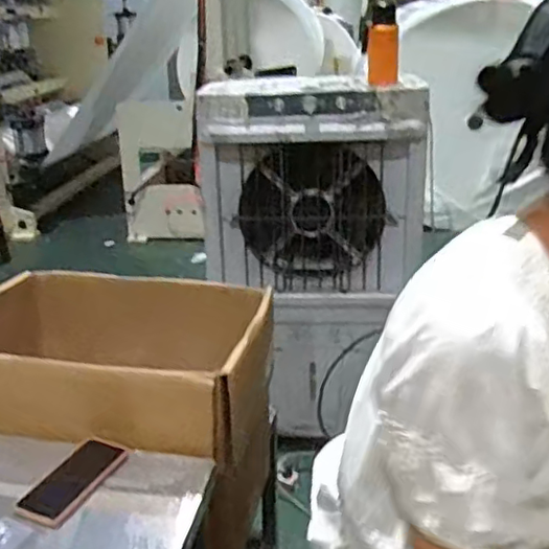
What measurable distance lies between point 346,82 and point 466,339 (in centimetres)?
153.4

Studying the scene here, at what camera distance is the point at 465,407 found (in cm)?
56.9

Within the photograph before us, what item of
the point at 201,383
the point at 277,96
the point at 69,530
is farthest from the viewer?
the point at 277,96

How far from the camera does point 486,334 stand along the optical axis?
0.556 meters

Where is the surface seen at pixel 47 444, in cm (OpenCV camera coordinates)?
(-34.7, 26.0, 98.9)

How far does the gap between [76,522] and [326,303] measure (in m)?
1.224

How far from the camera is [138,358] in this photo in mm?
1403

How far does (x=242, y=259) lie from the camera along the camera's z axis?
1997 millimetres

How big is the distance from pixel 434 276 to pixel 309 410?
1.463 metres

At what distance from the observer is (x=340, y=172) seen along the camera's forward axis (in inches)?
73.60

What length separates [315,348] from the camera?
2010 mm

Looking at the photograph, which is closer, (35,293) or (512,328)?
(512,328)

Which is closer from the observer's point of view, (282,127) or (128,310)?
(128,310)

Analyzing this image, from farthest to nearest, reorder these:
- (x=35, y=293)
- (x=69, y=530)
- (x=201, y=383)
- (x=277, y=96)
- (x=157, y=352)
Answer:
(x=277, y=96) > (x=157, y=352) > (x=35, y=293) > (x=201, y=383) > (x=69, y=530)

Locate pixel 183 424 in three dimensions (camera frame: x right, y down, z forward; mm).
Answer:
(-136, 223, 975)

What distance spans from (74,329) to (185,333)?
236mm

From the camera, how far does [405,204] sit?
187.3 cm

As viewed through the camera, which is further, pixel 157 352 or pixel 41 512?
pixel 157 352

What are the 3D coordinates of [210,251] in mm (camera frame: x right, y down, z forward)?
(-196, -71, 1975)

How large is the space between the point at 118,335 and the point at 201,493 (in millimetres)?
549

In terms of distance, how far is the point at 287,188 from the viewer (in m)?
1.907

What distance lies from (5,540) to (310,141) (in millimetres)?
1299

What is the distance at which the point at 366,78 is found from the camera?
6.319 ft
